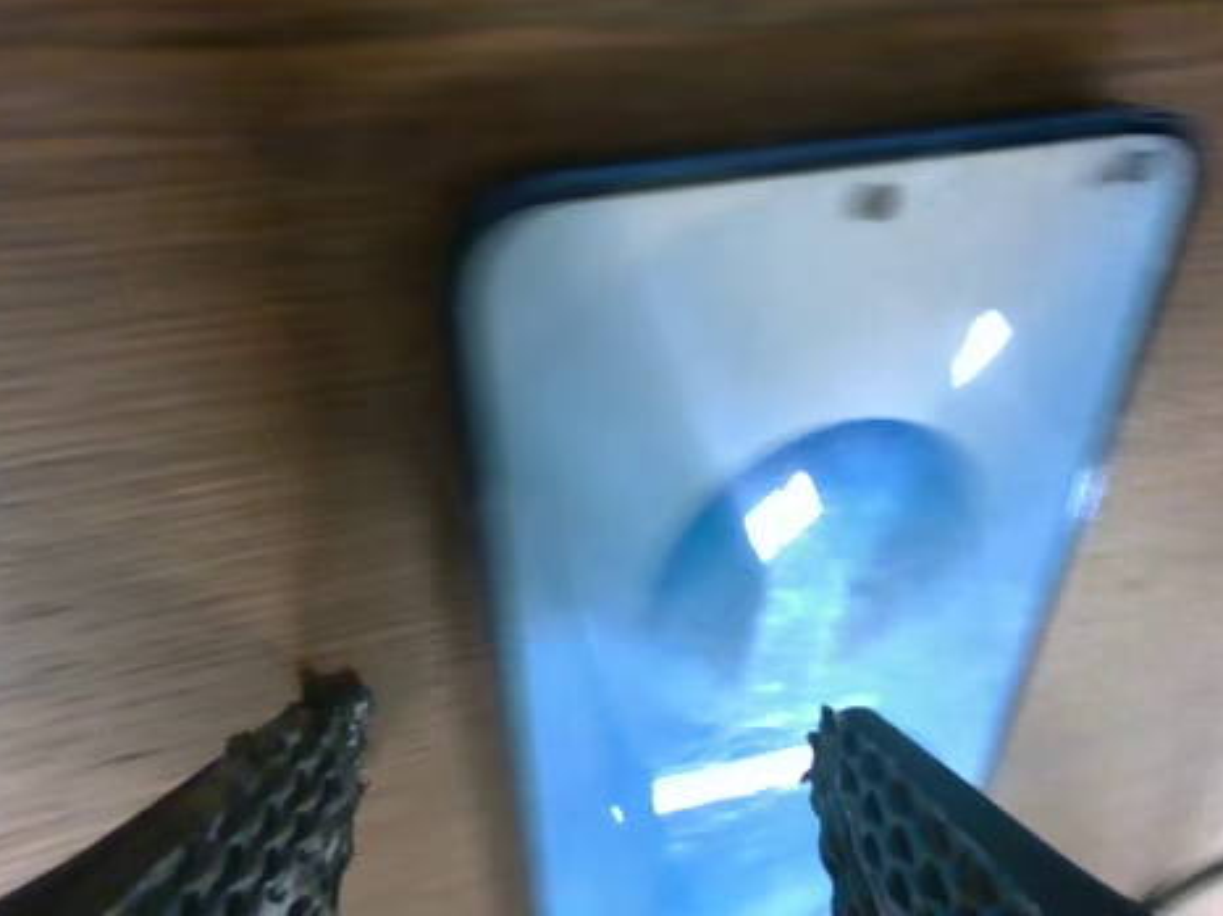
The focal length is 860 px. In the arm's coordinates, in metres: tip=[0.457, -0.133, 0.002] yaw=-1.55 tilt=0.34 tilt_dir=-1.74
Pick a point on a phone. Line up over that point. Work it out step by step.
Phone: at (799, 337)
Going straight down, the gripper lands at: (585, 733)
Offset right in the image ≈ 0.019 m
Offset up in the image ≈ 0.047 m
Image right, in the arm's axes = (cos(yaw), sin(yaw)) = (cos(-1.55), sin(-1.55)) = (0.021, -1.000)
Image up, in the arm's axes = (-sin(yaw), cos(yaw)) = (1.000, 0.021)
Move = offset right · image right + offset up · image up = 0.019 · (0.021, -1.000) + 0.047 · (1.000, 0.021) = (0.047, -0.018) m
New position = tip + move = (0.457, -0.133) + (0.047, -0.018) = (0.504, -0.151) m
Length of the move = √(0.047² + (-0.018)²) = 0.050 m
Lined up before moving (within 0.02 m)? 0.050 ≥ 0.02, so no
